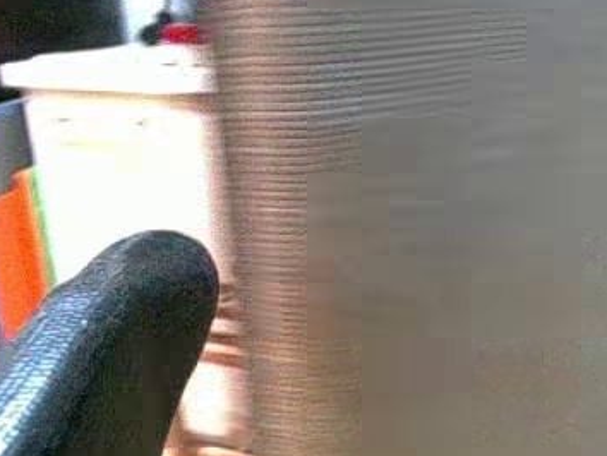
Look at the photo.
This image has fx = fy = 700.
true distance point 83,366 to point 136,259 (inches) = 0.8
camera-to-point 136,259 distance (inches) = 3.4
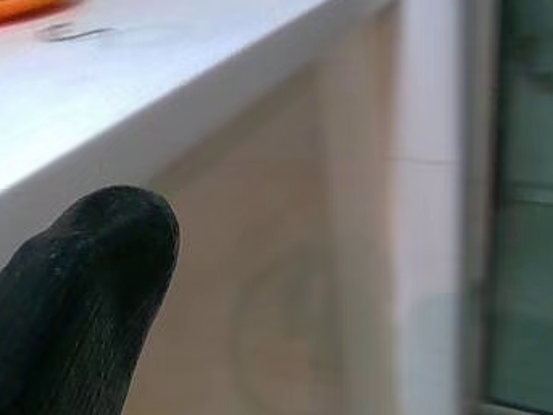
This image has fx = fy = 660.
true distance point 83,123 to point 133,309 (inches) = 8.5
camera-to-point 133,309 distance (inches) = 3.5
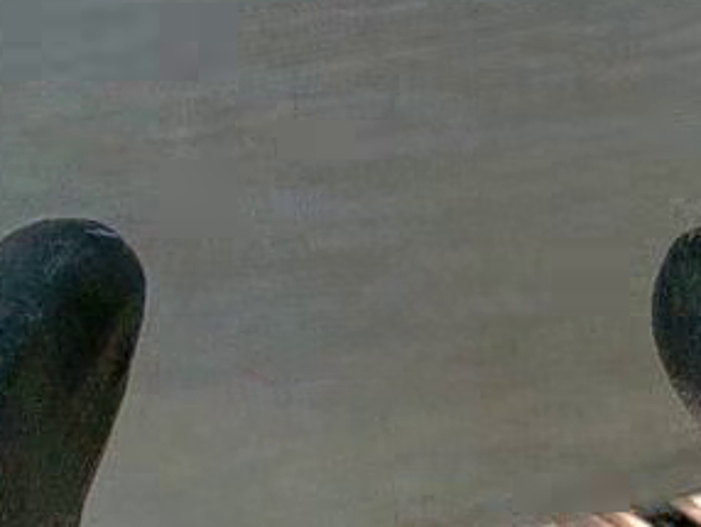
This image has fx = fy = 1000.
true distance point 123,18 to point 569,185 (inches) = 3.8
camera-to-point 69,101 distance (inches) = 7.0
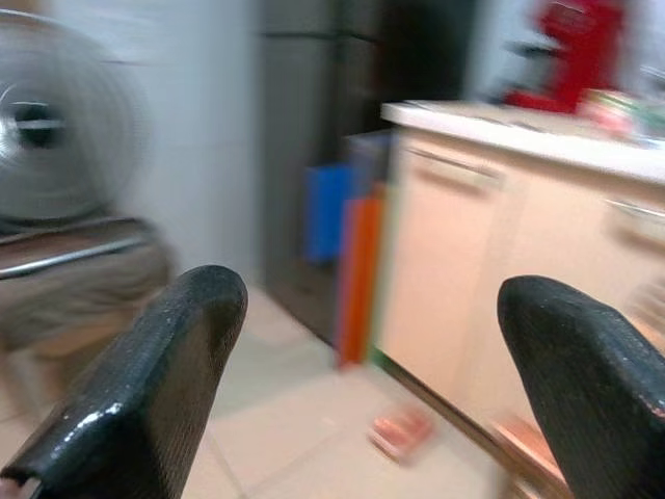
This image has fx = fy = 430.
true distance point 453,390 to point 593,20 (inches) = 33.5
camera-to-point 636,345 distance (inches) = 2.6
